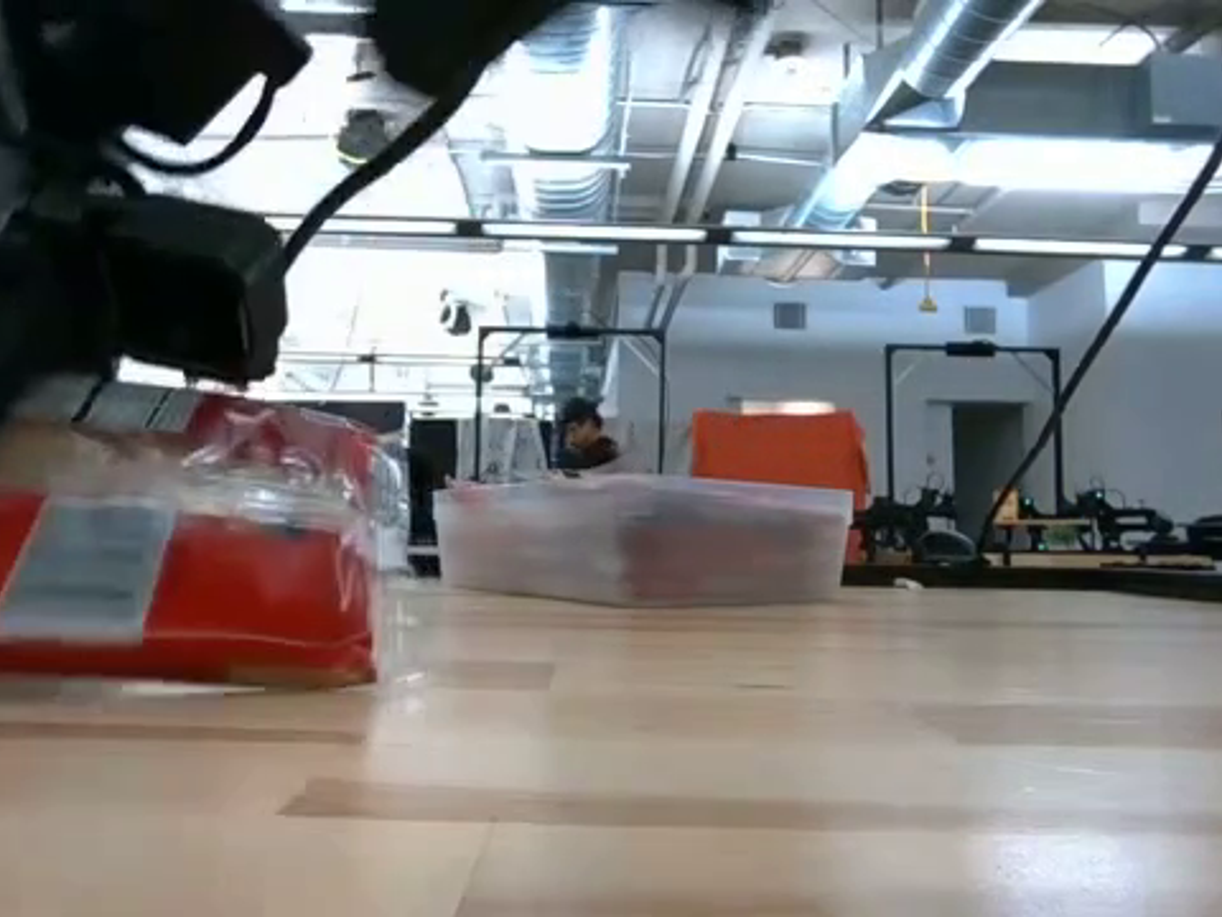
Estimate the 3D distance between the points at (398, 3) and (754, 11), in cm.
11.2
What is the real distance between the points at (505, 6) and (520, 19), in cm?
0.3
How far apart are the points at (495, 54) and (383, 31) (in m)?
0.020
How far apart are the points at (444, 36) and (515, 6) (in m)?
0.016
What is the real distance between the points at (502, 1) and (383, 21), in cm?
1.9
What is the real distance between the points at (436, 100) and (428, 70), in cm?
0.7
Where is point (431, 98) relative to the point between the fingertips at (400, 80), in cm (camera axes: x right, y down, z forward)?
0.5, 0.3, 0.1
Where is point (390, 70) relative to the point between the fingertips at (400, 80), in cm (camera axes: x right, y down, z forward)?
0.0, 0.1, -0.6
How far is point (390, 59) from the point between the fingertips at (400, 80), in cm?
0.6
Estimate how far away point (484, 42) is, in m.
0.137
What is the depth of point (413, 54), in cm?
13.0
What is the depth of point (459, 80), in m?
0.141
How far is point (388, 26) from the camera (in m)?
0.131
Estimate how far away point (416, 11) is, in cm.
12.9
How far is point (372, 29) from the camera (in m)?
0.132
